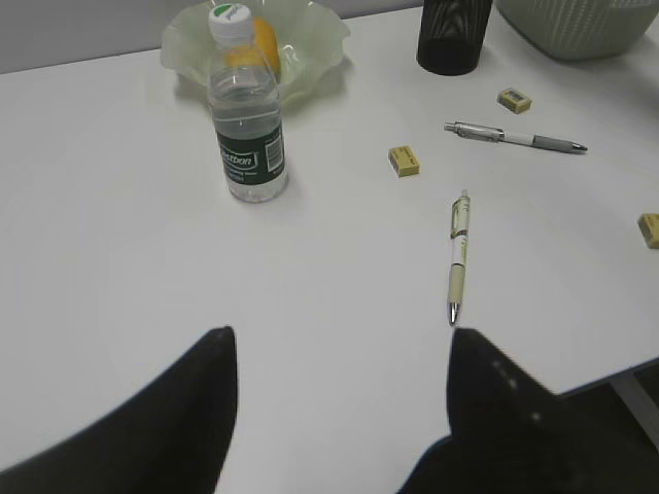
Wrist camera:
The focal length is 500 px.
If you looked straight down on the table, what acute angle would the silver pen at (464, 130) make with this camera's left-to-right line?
17°
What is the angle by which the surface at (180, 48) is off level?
45°
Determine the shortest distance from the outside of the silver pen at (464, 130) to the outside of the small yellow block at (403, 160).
5.8 centimetres
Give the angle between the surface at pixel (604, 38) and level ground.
78°
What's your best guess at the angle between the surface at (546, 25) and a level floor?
85°
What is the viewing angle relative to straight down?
40°
